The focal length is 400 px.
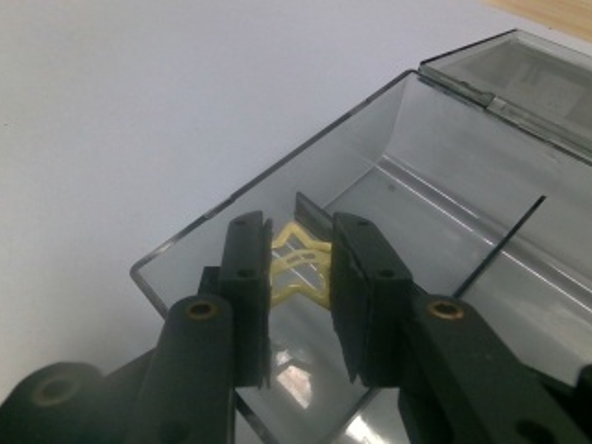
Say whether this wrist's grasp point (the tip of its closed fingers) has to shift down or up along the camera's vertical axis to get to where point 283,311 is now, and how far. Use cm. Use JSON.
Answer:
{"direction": "down", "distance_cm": 2.3}

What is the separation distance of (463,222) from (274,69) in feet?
0.424

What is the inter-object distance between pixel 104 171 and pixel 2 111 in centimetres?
8.1

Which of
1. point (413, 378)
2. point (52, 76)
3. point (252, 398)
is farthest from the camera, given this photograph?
point (52, 76)

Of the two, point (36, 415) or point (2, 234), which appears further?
point (2, 234)

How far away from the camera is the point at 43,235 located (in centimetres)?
15.8

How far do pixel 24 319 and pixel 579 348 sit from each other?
0.624 ft

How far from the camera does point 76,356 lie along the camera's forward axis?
131 millimetres

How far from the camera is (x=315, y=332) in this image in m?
0.133

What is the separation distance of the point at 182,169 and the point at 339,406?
118 millimetres

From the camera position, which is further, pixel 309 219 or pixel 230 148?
pixel 230 148

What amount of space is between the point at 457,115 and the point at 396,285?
0.336 feet

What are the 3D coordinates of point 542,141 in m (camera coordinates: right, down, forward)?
(0.080, -0.026, 0.138)

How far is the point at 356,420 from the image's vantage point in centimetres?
12.3

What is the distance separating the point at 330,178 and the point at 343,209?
0.063 feet

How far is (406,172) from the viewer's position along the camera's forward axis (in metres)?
0.178

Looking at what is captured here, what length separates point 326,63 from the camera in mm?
226

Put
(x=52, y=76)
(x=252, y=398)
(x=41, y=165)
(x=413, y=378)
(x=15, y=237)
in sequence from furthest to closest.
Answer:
(x=52, y=76) → (x=41, y=165) → (x=15, y=237) → (x=252, y=398) → (x=413, y=378)

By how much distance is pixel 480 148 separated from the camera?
6.41 inches

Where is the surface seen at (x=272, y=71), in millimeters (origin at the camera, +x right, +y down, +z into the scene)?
(-13, -83, 222)

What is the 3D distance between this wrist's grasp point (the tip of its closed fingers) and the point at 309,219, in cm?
2.5

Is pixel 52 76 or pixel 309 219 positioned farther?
pixel 52 76

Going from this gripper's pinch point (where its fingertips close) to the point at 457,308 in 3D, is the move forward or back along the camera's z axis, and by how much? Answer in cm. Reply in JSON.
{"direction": "back", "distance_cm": 3.9}

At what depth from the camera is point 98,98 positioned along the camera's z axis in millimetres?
209

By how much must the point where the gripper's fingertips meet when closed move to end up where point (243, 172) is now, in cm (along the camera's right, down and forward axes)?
(-2.3, -2.8, 6.6)

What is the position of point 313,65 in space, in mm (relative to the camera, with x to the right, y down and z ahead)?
(9, -87, 224)

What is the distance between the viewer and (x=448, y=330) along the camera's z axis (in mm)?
67
